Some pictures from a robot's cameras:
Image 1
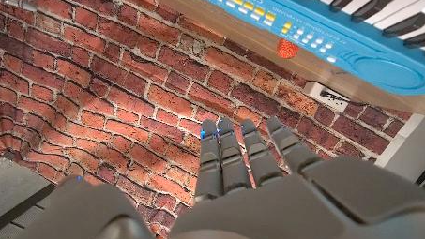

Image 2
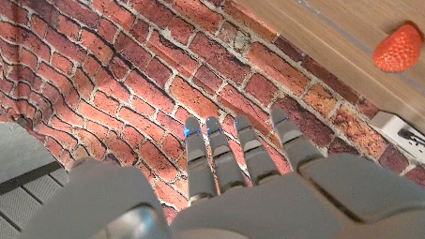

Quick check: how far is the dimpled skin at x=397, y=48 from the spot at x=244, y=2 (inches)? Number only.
16.7

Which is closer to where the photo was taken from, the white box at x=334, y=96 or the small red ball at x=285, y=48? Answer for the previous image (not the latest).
small red ball

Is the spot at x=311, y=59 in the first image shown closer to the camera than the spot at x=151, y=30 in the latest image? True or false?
true

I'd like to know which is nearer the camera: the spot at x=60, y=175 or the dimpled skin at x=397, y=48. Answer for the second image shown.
dimpled skin at x=397, y=48

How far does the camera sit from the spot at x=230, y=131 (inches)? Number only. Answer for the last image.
25.0

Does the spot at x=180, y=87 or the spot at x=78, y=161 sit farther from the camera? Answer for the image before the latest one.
spot at x=78, y=161

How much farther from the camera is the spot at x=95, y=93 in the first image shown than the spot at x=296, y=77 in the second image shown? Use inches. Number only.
8.7

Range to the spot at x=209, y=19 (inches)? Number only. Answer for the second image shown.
25.6

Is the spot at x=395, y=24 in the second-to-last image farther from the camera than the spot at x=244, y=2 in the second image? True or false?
false

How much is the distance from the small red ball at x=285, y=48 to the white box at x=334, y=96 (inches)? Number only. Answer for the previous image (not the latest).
14.8

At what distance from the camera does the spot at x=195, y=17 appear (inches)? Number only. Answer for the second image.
26.1

